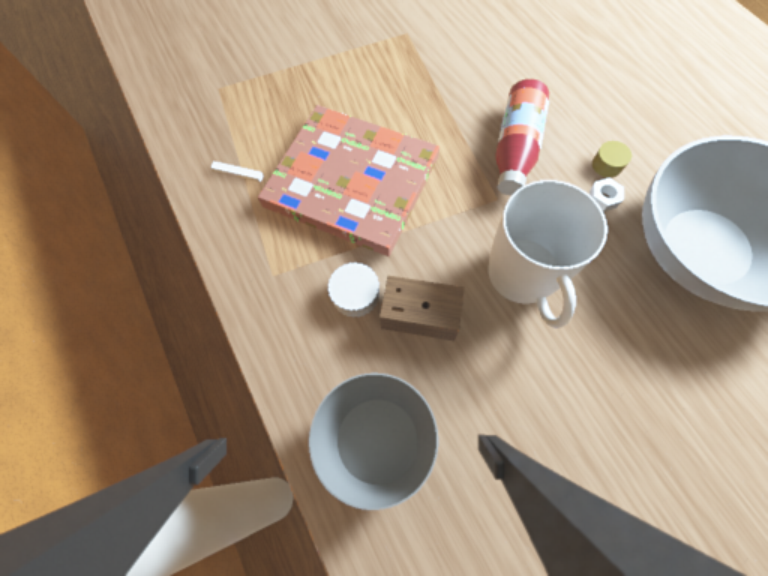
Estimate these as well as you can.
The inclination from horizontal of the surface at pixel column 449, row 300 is 0°.
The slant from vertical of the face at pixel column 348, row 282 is 90°.
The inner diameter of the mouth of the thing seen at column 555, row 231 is 0.09 m.
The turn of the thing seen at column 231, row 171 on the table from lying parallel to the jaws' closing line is 17°.
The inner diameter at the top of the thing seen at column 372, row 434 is 0.11 m.
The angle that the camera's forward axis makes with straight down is 22°.
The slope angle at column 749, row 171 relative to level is 62°.
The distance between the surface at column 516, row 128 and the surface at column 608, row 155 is 0.12 m.
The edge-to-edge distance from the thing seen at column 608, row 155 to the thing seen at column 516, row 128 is 0.07 m.
